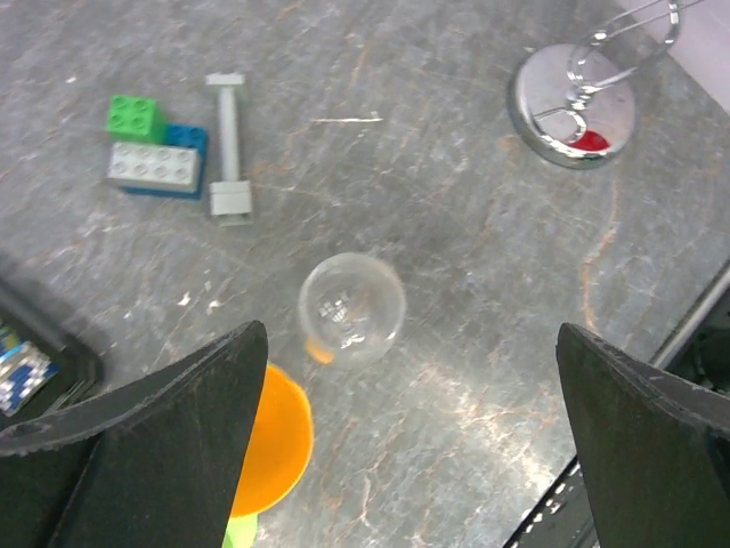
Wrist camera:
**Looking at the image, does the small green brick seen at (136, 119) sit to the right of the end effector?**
nope

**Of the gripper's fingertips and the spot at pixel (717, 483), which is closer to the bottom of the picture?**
the spot at pixel (717, 483)

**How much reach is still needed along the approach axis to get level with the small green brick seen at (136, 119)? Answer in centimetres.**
~26.9 centimeters

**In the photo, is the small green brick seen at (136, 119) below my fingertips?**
nope

